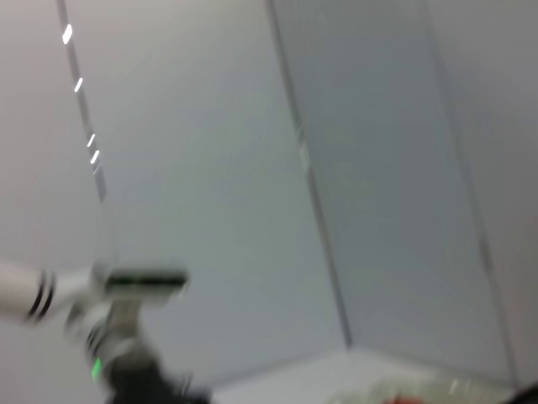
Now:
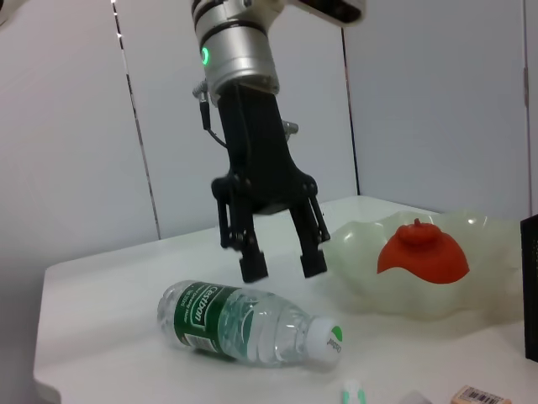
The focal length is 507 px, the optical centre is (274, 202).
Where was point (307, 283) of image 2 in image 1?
out of view
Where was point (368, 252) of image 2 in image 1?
out of view
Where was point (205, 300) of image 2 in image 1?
out of view
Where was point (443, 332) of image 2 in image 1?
out of view
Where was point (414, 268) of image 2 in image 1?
out of view
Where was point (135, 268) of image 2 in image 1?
out of view
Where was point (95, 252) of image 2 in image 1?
out of view
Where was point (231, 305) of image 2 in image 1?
out of view
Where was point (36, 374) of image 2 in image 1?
out of view
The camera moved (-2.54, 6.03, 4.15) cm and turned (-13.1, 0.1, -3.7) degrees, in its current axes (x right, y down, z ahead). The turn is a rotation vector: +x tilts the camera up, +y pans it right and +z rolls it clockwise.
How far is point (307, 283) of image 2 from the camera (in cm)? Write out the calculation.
Match in image 1: out of view, so can't triangulate
Estimated depth ≈ 61.0 cm
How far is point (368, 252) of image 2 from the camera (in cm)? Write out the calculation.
Match in image 1: out of view, so can't triangulate
Estimated depth ≈ 60.4 cm
